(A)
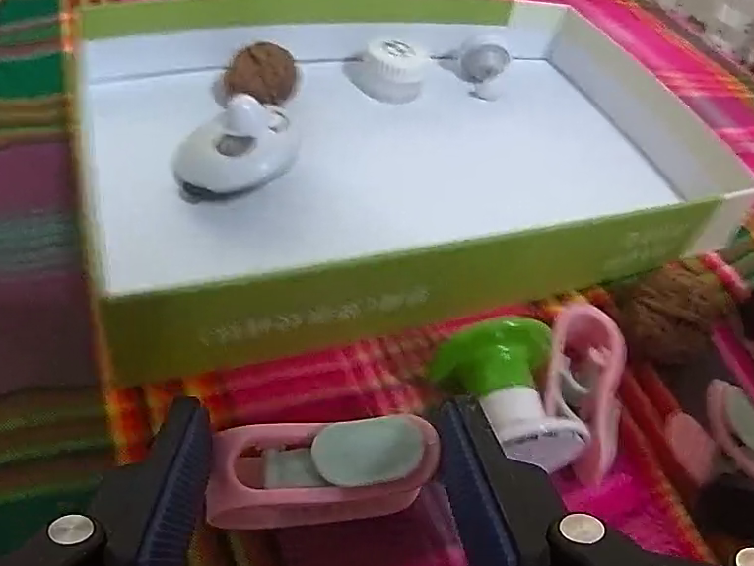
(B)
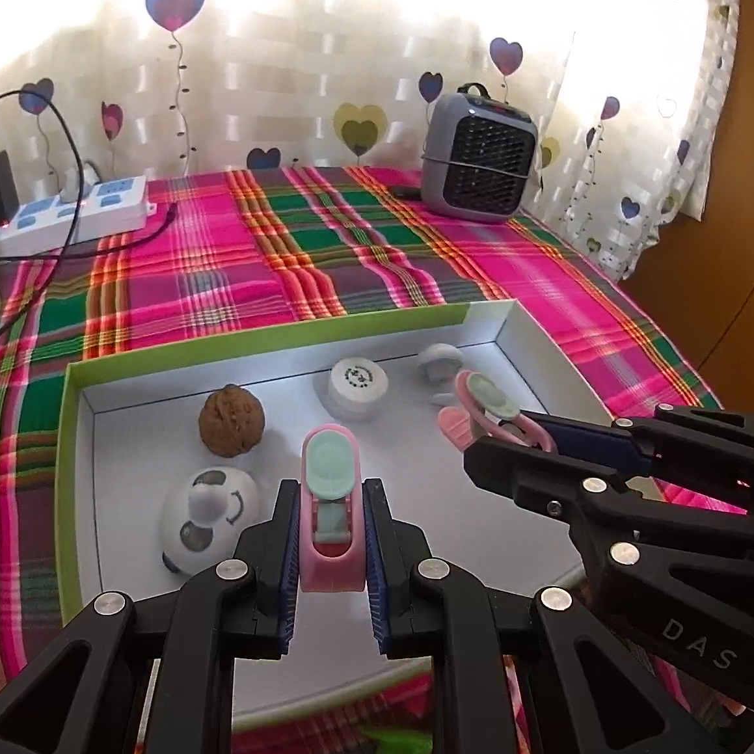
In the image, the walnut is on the left.
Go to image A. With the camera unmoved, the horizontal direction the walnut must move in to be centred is right.
